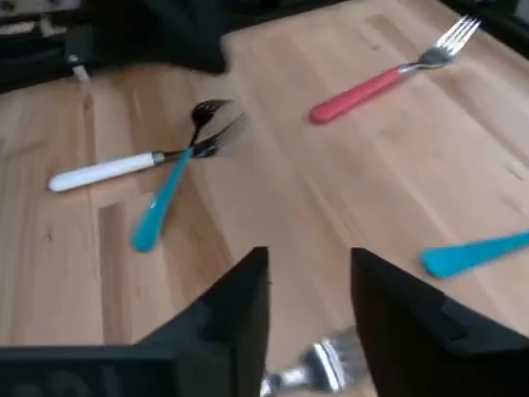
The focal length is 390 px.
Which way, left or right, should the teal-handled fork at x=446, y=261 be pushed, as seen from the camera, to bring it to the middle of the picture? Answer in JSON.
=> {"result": "left"}
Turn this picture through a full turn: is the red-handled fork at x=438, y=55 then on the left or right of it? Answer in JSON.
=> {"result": "right"}
